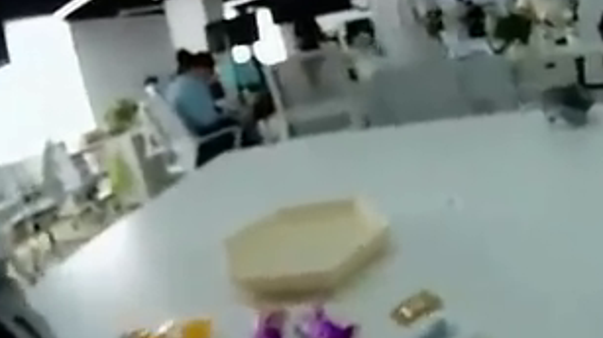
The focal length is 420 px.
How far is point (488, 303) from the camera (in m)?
0.359
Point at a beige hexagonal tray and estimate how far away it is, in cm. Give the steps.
Location: (303, 250)
Endpoints: (227, 263), (387, 240)
Size in the image = √((387 − 227)² + (263 − 240)²) = 162 px
True size ≈ 19.7 cm
Distance from the camera = focal length × true size / size in the image = 420 × 19.7 / 162 = 51.1 cm
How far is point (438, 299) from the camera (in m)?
0.376
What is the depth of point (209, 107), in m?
2.452
